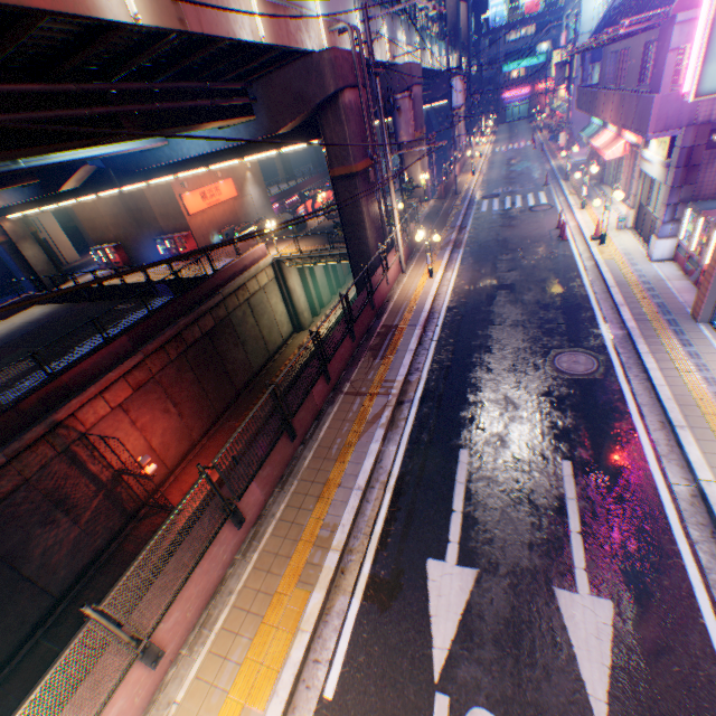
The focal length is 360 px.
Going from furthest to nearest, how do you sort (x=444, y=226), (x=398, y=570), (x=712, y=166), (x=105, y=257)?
(x=105, y=257) > (x=444, y=226) > (x=712, y=166) > (x=398, y=570)

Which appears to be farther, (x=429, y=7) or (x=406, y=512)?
(x=429, y=7)

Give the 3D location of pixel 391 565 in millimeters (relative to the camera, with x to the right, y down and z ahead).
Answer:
(619, 3895, 6719)

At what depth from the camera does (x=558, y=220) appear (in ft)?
62.0

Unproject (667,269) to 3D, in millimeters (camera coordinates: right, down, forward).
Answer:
(11219, -3226, 12984)

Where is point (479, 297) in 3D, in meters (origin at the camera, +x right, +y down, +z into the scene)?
(4.99, -2.50, 14.70)

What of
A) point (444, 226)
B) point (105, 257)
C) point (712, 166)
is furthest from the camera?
point (105, 257)

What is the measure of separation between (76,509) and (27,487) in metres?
2.13

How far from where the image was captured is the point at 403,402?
10.4 m

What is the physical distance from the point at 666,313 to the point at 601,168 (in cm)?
1758

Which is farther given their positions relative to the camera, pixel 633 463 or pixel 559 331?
pixel 559 331

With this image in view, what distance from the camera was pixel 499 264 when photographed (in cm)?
1692

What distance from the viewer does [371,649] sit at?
572 centimetres

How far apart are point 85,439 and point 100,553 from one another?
16.3ft

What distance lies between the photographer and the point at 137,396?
16391mm

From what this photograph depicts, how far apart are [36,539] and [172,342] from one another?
923 centimetres

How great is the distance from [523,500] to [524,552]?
1.05 metres

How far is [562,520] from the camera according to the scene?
22.1 feet

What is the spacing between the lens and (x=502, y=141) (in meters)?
52.9

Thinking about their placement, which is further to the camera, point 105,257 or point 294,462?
point 105,257

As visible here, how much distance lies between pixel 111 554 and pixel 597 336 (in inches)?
805

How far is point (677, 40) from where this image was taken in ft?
34.0

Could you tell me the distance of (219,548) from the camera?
22.5 feet
